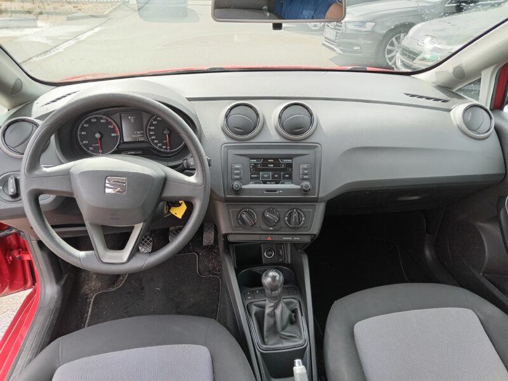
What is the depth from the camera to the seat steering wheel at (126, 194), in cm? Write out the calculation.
Opposite edges: (19, 183), (210, 183)
Physical span across the view ~ 40.0 cm
Apparent span = 210 - 19 = 191 px
Focal length ~ 370 px
Depth = focal length * physical span / apparent span = 370 * 40.0 / 191 = 77.5 cm
